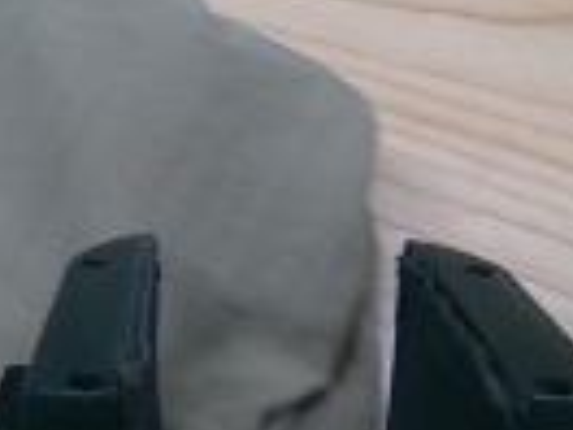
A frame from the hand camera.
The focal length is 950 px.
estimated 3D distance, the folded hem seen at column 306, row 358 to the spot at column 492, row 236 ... 1.7 in
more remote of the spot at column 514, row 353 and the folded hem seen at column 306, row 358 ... the folded hem seen at column 306, row 358
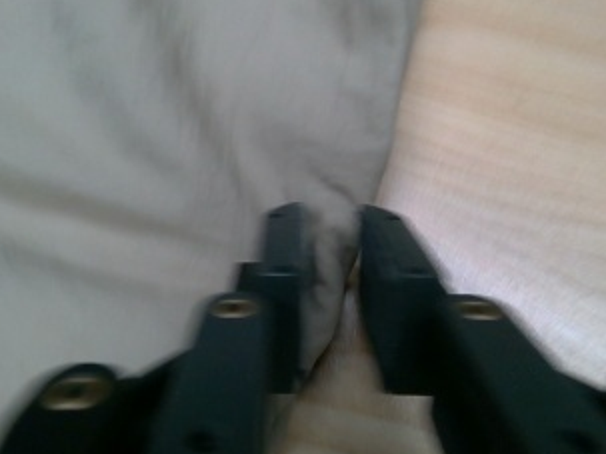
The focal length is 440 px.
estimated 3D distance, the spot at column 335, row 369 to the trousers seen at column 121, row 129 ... 3.6 in
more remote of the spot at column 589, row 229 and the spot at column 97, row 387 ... the spot at column 589, row 229
